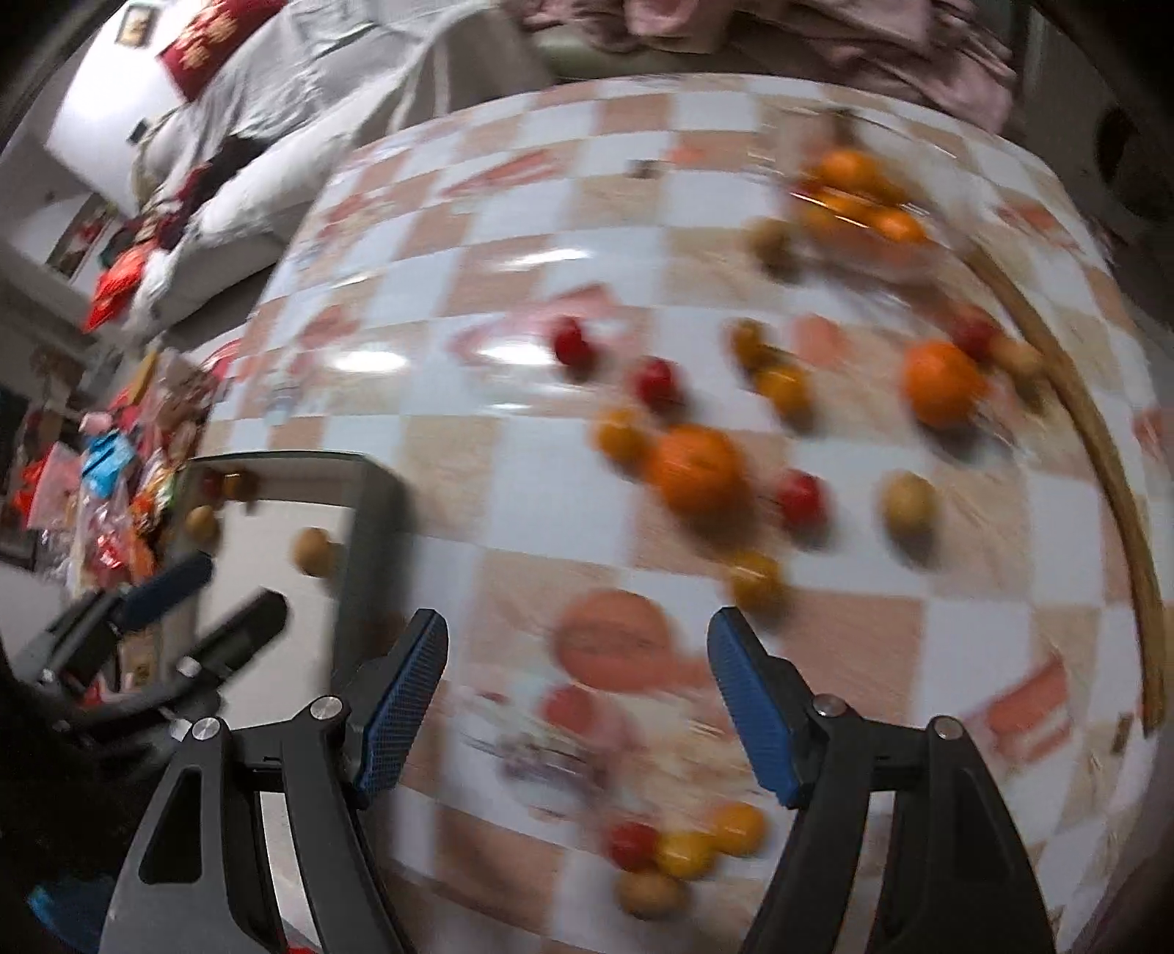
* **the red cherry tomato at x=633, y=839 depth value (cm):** 13.4
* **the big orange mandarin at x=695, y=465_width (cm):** 3.3
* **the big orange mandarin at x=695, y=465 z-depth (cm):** 15.3
